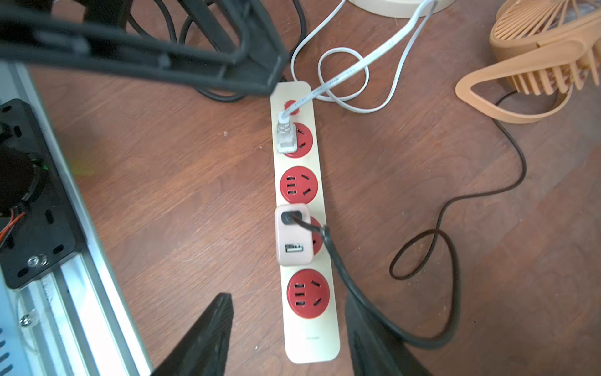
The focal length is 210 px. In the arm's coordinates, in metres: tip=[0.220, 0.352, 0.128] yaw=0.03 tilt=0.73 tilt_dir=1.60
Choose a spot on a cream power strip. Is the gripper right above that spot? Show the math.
Cream power strip: pixel (312, 345)
Where the gripper would land: (291, 277)
Error right in the picture ≈ 0.019 m
Error up in the picture ≈ -0.049 m
Picture right, in the arm's axes = (cos(yaw), sin(yaw)) = (cos(0.03), sin(0.03)) = (1.000, 0.030)
Picture up, in the arm's axes = (-sin(yaw), cos(yaw)) = (-0.030, 1.000)
Move = error right × picture right + error up × picture up = 0.019 × (1.000, 0.030) + (-0.049) × (-0.030, 1.000) = (0.020, -0.048) m
Target = tip + move = (0.220, 0.352) + (0.020, -0.048) = (0.240, 0.304) m
Length of the move = √(0.020² + (-0.048)²) = 0.052 m
Lined up (within 0.02 m)? 0.052 ≥ 0.02, so no
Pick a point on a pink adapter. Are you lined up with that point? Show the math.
Pink adapter: pixel (293, 239)
Where the gripper would land: (291, 277)
Error right in the picture ≈ 0.001 m
Error up in the picture ≈ 0.028 m
Picture right, in the arm's axes = (cos(yaw), sin(yaw)) = (cos(0.03), sin(0.03)) = (1.000, 0.030)
Picture up, in the arm's axes = (-sin(yaw), cos(yaw)) = (-0.030, 1.000)
Move = error right × picture right + error up × picture up = 0.001 × (1.000, 0.030) + 0.028 × (-0.030, 1.000) = (0.000, 0.028) m
Target = tip + move = (0.220, 0.352) + (0.000, 0.028) = (0.220, 0.380) m
Length of the move = √(0.000² + 0.028²) = 0.028 m
Lined up (within 0.02 m)? 0.028 ≥ 0.02, so no
